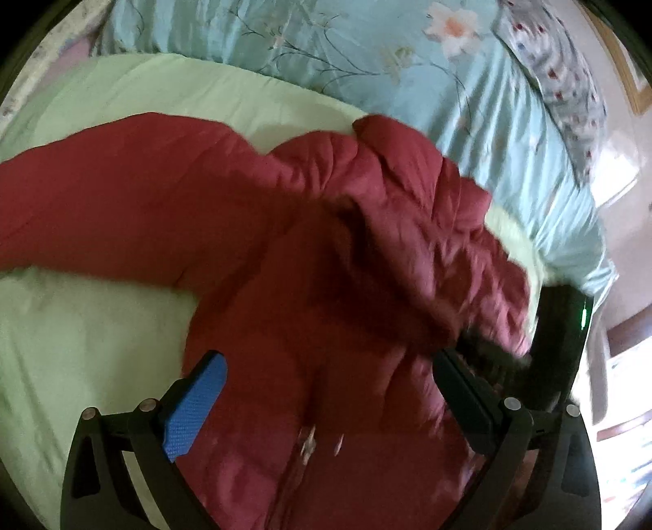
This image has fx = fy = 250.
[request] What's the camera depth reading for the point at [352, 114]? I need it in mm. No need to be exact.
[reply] 317
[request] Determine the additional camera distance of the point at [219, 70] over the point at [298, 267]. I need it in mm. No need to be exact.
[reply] 55
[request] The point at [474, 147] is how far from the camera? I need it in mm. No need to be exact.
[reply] 422
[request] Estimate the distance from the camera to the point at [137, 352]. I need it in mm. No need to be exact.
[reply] 141
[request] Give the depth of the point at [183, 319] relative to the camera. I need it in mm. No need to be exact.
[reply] 165
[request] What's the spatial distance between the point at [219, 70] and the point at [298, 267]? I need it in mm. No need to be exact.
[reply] 315
